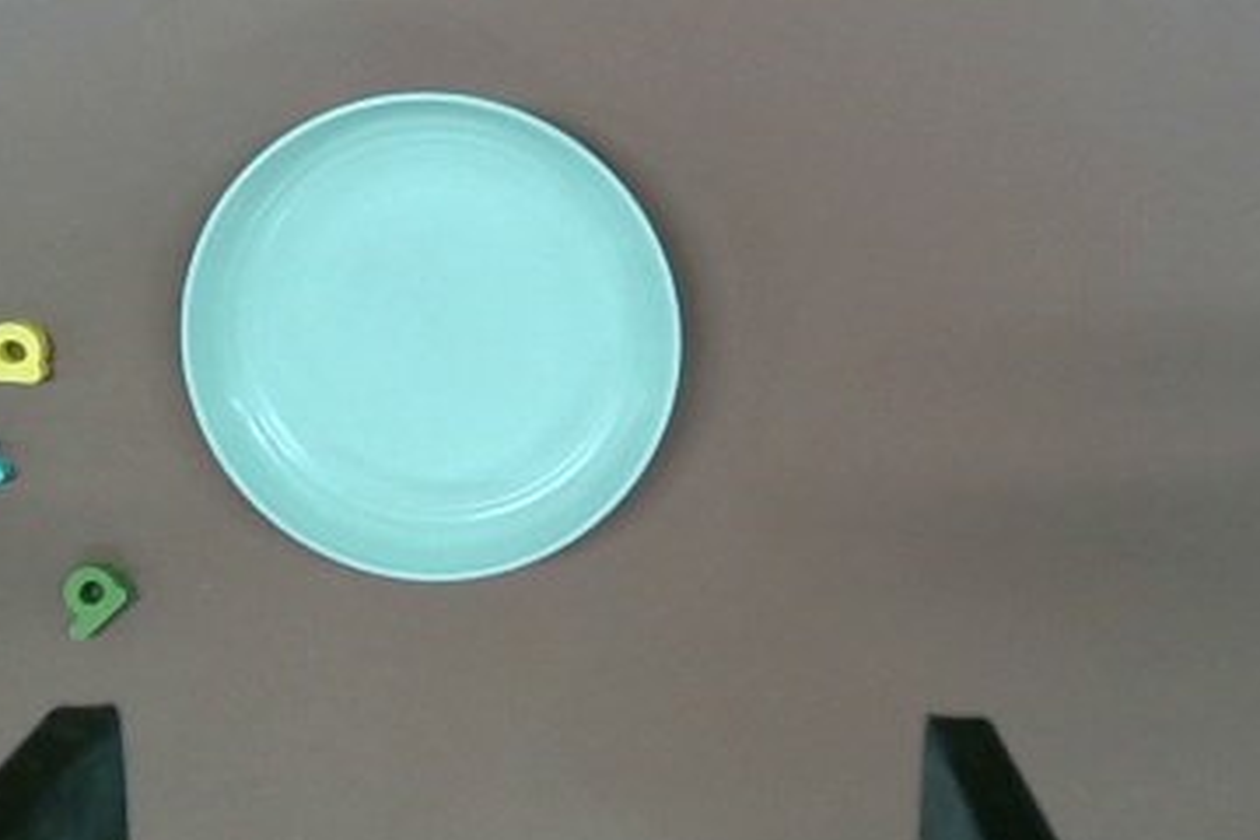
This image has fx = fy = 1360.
The blue plate is roughly 19.7 cm across.
